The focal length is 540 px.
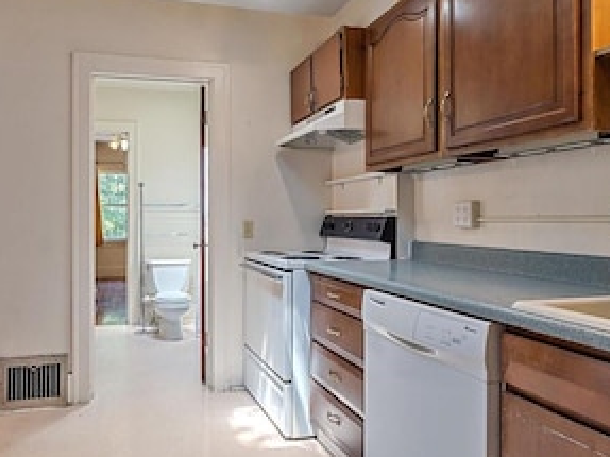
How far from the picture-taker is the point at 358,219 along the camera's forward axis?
3.19 metres

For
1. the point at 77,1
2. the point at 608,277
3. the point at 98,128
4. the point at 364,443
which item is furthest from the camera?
the point at 98,128

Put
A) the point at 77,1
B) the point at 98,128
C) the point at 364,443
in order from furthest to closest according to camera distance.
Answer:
the point at 98,128, the point at 77,1, the point at 364,443

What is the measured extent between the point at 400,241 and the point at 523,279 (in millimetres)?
862

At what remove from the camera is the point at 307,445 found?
8.87 feet

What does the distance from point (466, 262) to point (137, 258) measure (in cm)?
381

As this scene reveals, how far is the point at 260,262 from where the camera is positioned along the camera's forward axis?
316cm

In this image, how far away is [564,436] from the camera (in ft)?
4.16

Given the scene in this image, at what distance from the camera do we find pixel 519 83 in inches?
69.8

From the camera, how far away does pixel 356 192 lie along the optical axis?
10.9 feet

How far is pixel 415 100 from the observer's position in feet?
7.70

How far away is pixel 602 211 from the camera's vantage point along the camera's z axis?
1869mm

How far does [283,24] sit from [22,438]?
2.95 metres

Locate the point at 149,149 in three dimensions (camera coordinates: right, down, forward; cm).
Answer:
(-164, -82, 539)

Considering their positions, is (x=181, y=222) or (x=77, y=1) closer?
(x=77, y=1)

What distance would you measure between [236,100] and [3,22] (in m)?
1.47

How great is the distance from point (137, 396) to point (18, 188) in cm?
148

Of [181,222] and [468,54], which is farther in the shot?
[181,222]

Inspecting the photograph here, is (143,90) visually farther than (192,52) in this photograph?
Yes

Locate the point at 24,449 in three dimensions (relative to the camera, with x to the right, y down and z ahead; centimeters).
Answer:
(-137, 107, 246)

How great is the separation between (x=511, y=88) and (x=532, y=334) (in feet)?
2.72

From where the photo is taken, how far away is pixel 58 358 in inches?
121

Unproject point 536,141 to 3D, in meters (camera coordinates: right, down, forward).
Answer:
(0.71, -0.28, 1.83)
